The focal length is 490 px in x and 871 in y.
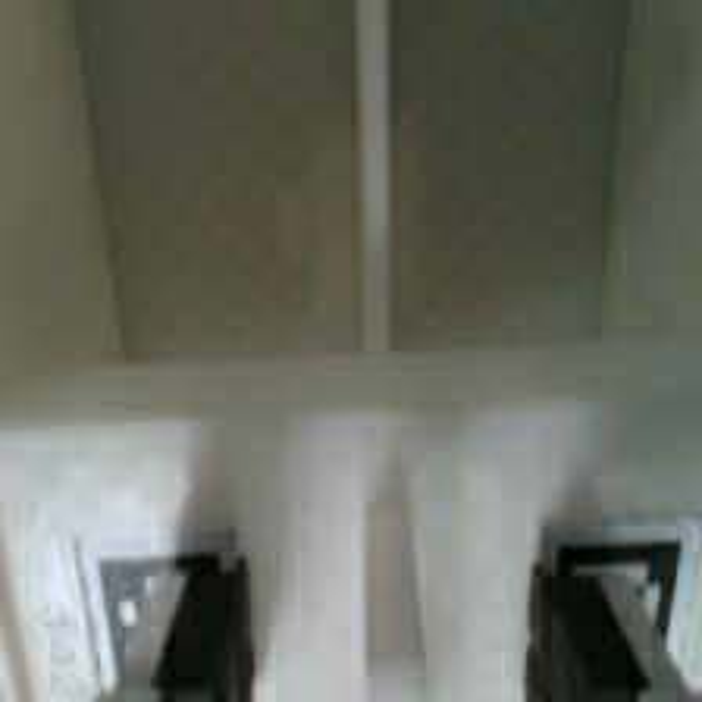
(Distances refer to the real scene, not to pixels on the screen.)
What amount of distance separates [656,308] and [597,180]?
0.080 feet

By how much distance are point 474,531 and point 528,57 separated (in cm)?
7.0

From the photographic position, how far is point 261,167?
12.0 centimetres

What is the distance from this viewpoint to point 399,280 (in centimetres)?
12.8

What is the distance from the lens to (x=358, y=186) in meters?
0.122

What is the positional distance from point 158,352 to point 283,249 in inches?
1.45

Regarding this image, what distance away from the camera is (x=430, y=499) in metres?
0.075

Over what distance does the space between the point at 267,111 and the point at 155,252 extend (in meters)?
0.035

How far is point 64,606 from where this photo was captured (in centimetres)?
7.8

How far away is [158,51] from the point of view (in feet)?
0.371

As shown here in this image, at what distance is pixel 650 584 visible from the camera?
0.078 metres

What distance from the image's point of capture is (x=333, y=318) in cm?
13.0

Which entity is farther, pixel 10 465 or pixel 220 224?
pixel 220 224

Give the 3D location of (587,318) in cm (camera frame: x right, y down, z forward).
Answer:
(6.1, -0.4, 13.2)

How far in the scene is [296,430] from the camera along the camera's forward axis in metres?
0.072

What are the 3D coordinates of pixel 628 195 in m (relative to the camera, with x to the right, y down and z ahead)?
(0.065, -0.020, 0.118)

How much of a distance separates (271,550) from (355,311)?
0.059 meters

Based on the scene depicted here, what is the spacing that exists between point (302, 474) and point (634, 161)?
3.56 inches

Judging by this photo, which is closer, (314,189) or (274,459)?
(274,459)

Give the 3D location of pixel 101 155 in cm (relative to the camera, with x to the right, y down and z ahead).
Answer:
(-6.0, -2.5, 11.8)

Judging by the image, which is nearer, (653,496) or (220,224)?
(653,496)
